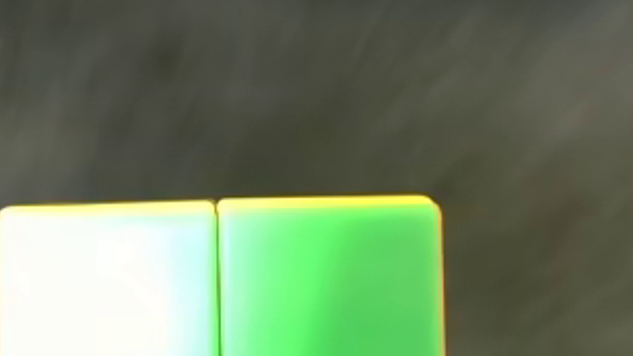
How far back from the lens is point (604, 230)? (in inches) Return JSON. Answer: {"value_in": 9.7}
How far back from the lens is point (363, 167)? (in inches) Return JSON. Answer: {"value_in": 9.0}
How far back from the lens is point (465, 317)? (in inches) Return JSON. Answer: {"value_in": 8.9}
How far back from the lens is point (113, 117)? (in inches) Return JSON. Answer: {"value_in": 8.2}
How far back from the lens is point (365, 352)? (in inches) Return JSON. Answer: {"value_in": 3.1}
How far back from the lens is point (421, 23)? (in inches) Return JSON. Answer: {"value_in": 9.7}
